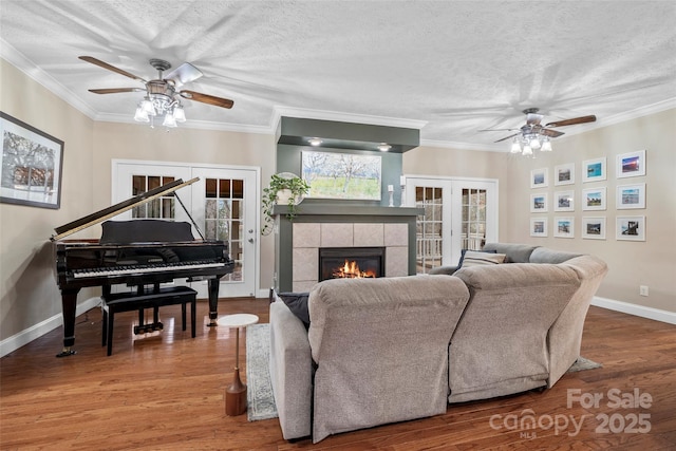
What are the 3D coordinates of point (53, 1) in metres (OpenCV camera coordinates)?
(-1.90, -1.50, 2.21)

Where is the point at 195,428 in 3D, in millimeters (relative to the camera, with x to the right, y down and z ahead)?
(-803, 1146, 1868)

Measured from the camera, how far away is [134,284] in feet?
10.2

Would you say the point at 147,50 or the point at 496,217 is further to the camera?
the point at 496,217

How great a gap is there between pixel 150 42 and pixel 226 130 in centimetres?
221

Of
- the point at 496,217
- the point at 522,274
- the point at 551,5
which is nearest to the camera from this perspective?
the point at 522,274

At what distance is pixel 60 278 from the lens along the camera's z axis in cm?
280

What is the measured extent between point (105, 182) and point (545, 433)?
5.40 meters

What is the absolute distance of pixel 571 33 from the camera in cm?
255

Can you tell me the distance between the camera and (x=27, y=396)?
2195 mm

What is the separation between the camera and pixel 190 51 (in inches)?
111

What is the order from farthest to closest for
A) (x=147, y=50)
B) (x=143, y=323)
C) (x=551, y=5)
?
(x=143, y=323)
(x=147, y=50)
(x=551, y=5)

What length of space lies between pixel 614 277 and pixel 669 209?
1081 mm

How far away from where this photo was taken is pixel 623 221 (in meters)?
4.37

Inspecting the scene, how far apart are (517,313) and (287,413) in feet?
4.67

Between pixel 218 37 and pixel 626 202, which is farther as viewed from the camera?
pixel 626 202

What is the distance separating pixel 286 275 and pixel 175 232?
1422mm

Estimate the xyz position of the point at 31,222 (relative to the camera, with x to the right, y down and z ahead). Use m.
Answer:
(-2.95, -0.03, 3.18)

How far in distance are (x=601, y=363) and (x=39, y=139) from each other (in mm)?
5502

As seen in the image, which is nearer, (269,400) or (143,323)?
(269,400)

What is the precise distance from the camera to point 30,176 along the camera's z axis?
10.2ft

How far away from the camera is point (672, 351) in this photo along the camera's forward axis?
3.04m

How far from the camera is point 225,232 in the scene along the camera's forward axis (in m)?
4.95
